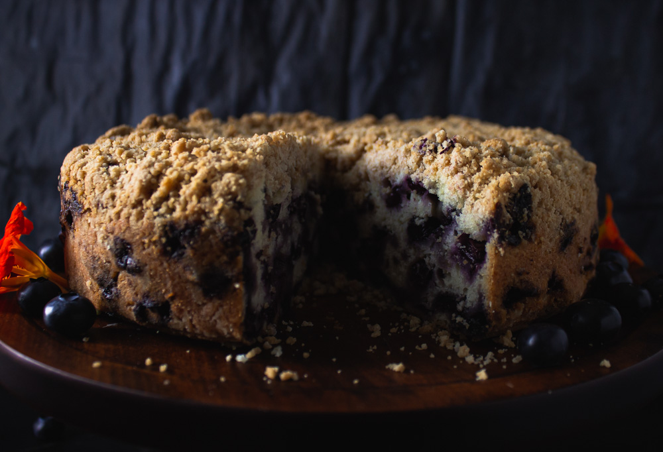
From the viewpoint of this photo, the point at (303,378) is 25.4 cm away.
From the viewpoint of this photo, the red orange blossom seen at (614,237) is 35.3 cm away.
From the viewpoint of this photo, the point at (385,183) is 31.3 cm away.
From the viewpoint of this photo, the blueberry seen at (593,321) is 27.3 cm away.
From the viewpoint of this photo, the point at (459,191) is 27.9 cm away.
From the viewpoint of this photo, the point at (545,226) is 28.2 cm away.
